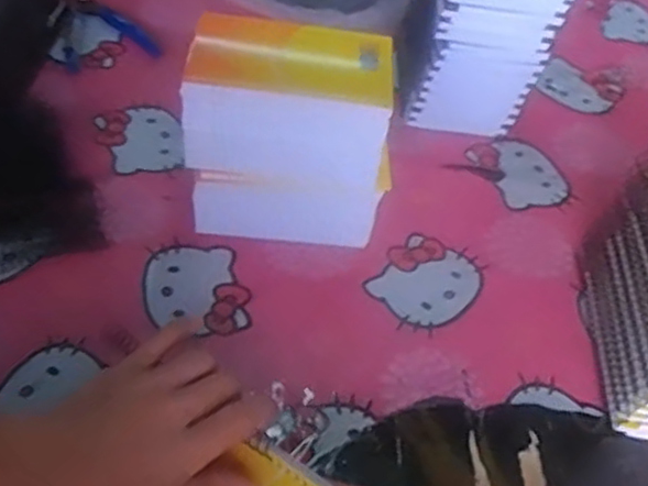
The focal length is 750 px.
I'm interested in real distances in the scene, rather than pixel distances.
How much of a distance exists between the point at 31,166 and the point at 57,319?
0.134m

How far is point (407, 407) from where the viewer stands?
1.643 feet

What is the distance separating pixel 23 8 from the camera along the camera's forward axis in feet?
2.028

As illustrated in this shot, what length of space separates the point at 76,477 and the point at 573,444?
0.316 m

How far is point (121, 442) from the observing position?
1.290 ft

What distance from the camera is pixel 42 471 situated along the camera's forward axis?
381 millimetres

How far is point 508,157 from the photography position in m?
0.674

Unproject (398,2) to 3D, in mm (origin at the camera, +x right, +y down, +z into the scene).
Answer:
(68, -231, 730)

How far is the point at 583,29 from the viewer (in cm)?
81.3

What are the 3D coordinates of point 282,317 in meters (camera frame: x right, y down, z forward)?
(-0.032, 0.053, 0.530)

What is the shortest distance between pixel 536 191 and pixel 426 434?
0.846 ft

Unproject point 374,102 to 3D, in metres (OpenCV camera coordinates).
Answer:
(0.029, -0.087, 0.472)

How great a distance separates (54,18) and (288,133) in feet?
1.037

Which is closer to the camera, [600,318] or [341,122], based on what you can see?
[341,122]

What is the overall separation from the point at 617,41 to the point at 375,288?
0.445 metres

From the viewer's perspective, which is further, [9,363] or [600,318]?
[600,318]

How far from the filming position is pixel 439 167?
2.119 ft

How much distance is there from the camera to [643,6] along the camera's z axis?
2.852 feet

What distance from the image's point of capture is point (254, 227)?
54.9 cm

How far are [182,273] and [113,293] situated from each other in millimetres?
53
